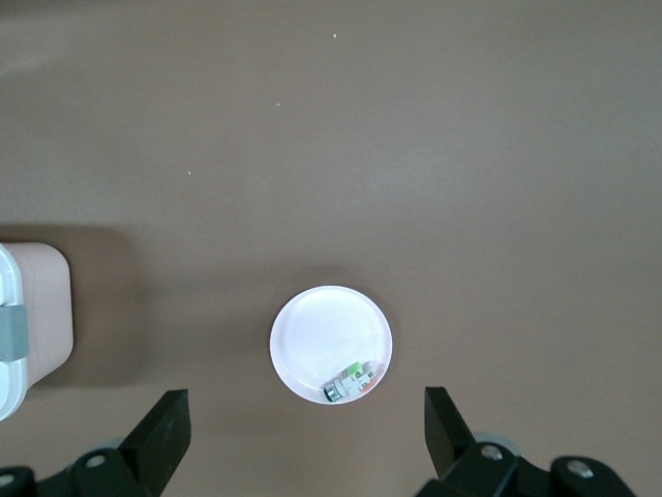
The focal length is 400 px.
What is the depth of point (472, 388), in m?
0.624
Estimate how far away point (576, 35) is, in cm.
57.6
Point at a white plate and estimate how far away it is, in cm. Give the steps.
Location: (329, 328)
Opposite edges: (270, 345), (391, 345)
Size in the image = 391 - 270 = 121 px
Physical size ~ 18.4 cm
Depth = focal length * physical size / size in the image = 400 * 18.4 / 121 = 60.8 cm
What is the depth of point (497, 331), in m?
0.616
